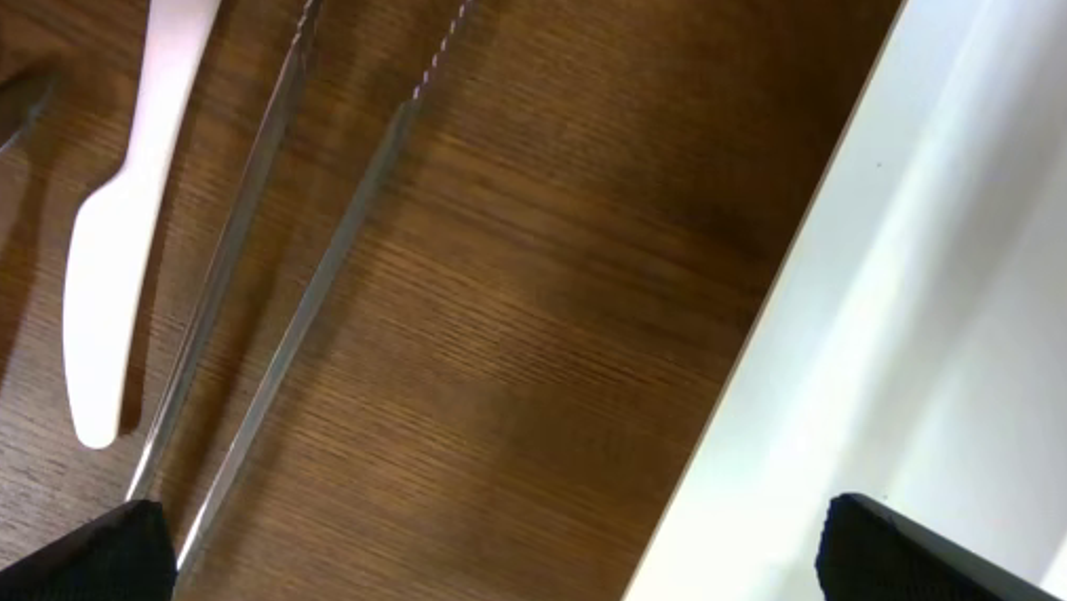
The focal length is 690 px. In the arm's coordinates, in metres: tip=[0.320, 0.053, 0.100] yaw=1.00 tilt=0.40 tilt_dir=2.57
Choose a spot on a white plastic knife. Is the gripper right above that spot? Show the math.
White plastic knife: at (100, 262)
Where the gripper would land: (497, 385)
Error right in the image ≈ -0.115 m
Error up in the image ≈ 0.034 m
Image right, in the arm's axes = (cos(yaw), sin(yaw)) = (cos(1.00), sin(1.00)) = (0.540, 0.841)
Image up, in the arm's axes = (-sin(yaw), cos(yaw)) = (-0.841, 0.540)
Move = error right × image right + error up × image up = -0.115 × (0.540, 0.841) + 0.034 × (-0.841, 0.540) = (-0.091, -0.078) m
Target = tip + move = (0.320, 0.053) + (-0.091, -0.078) = (0.229, -0.025) m
Length of the move = √((-0.091)² + (-0.078)²) = 0.120 m
Lined up (within 0.02 m)? 0.120 ≥ 0.02, so no
